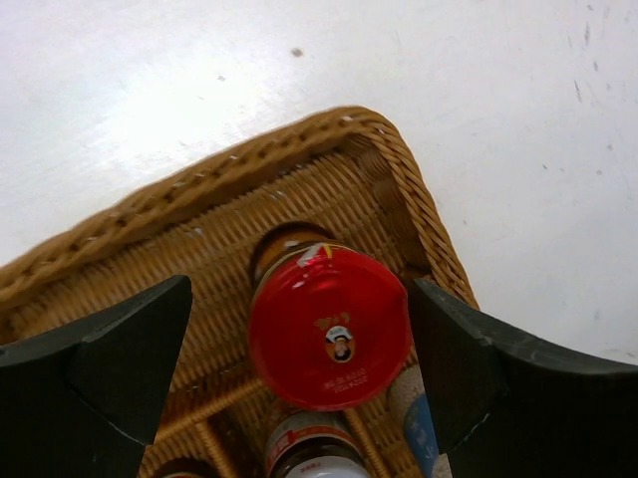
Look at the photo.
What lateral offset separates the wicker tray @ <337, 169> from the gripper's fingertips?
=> Roughly 2 cm right.
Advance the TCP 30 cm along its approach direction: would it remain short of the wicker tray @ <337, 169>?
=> Nope
